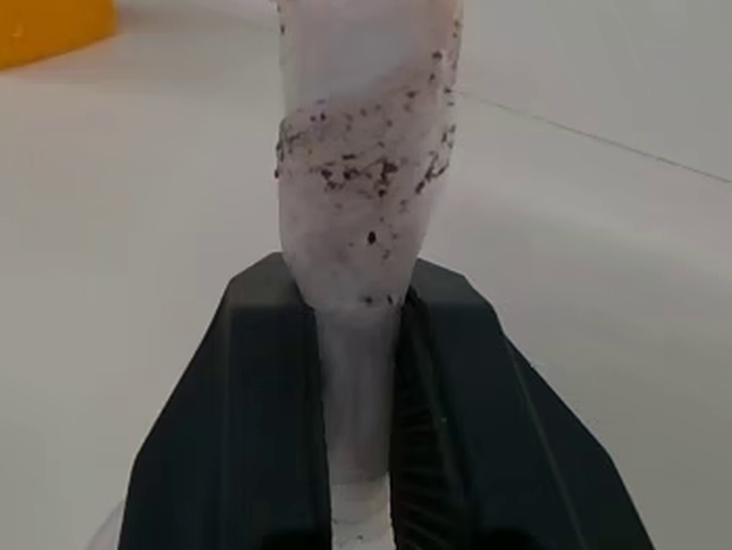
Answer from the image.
Q: What distance is the spot at [300, 1] from the camera at? Round it.
A: 7 centimeters
Q: Would you say the spot at [305, 15] sits under 11 centimeters away from the camera? Reply YES or NO.
A: YES
Q: Tell me the distance from the viewpoint to the spot at [349, 339]. Round it.
A: 8 centimeters
